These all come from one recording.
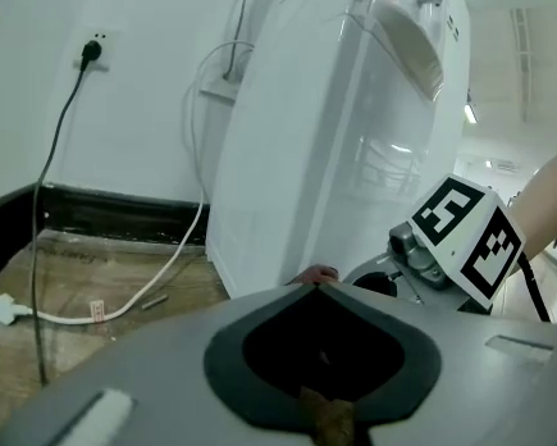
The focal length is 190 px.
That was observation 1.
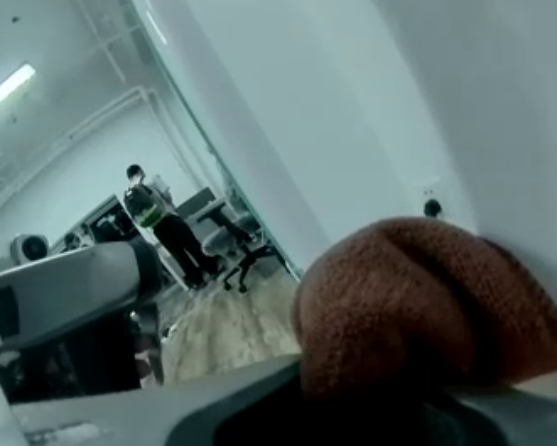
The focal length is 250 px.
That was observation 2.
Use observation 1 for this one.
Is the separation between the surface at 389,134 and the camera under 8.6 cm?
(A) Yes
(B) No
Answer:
(B)
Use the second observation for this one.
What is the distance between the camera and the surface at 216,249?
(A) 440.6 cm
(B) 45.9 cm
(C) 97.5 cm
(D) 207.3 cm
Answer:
(D)
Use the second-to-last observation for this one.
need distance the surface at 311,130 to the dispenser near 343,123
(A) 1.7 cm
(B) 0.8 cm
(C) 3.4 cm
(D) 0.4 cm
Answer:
(C)
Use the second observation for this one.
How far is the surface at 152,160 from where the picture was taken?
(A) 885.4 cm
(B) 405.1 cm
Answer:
(B)
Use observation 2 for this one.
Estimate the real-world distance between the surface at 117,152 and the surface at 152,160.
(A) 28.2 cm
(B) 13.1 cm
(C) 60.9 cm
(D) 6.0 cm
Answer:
(C)
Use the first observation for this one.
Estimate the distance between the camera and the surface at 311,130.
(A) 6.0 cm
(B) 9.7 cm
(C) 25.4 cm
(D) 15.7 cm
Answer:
(D)
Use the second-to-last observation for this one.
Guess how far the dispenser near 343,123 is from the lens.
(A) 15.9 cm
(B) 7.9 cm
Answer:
(A)
